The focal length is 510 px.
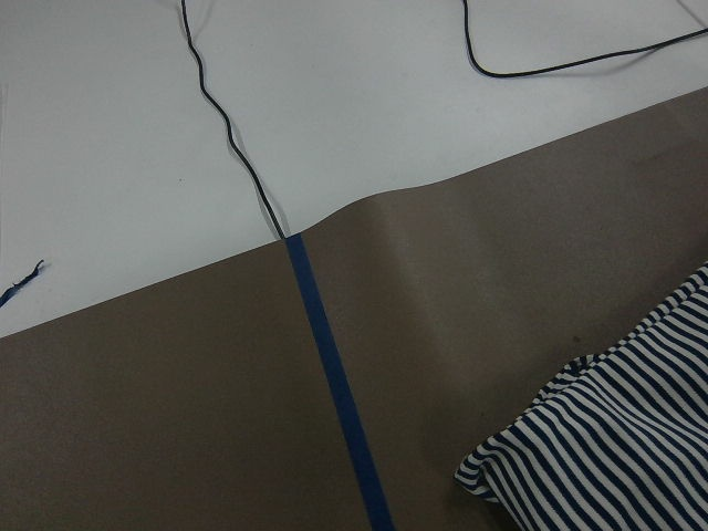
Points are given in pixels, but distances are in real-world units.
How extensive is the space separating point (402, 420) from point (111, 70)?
52.0 cm

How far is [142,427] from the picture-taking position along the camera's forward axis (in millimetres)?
272

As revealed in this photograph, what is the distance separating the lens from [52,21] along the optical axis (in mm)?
624

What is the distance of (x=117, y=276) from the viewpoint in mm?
444

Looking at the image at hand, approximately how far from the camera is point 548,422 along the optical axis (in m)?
0.22

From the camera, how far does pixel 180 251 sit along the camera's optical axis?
1.464 ft

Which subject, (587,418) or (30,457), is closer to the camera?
(587,418)

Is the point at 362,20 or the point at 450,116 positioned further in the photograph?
the point at 362,20

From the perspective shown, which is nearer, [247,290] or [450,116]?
[247,290]

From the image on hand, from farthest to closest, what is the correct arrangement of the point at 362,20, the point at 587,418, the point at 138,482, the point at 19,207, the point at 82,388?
the point at 362,20, the point at 19,207, the point at 82,388, the point at 138,482, the point at 587,418

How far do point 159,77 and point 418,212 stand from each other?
1.272 feet

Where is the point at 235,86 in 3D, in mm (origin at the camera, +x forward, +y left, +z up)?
(527, 122, 186)

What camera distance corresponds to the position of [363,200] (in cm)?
31.0

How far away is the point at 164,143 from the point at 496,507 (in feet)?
1.44

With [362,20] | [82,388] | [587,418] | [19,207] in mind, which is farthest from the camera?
[362,20]

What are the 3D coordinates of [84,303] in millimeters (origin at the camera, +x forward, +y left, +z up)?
(436, 229, -30)

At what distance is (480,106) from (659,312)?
0.28m

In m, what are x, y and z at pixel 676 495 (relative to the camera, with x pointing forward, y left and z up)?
(0.198, -0.125, -0.088)

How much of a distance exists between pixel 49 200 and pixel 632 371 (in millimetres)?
507

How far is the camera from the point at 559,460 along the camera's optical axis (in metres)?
0.21

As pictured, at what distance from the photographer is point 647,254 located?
27.3 cm

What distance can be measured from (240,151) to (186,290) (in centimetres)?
22.1

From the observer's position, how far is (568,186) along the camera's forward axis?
0.30m
